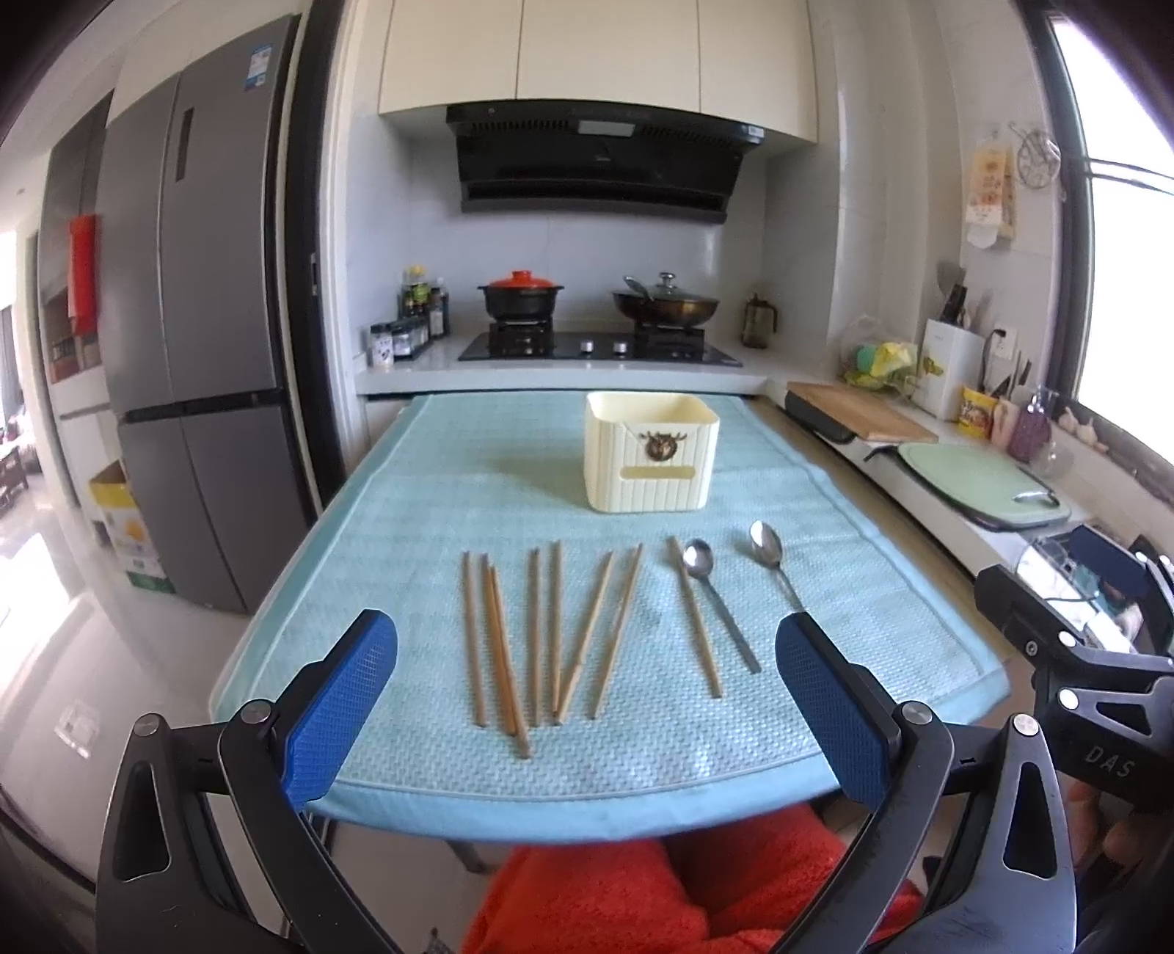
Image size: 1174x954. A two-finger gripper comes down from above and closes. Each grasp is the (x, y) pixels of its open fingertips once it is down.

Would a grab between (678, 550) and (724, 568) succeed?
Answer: Yes

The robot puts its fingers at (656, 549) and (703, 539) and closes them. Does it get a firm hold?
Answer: No

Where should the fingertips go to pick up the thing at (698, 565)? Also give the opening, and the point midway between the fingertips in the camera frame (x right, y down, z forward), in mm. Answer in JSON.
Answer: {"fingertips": [[674, 558], [721, 567]], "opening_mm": 54, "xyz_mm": [126, 85, 486]}

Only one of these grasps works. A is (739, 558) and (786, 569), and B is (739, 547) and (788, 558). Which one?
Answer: B

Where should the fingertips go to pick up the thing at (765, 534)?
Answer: [[739, 542], [788, 556]]

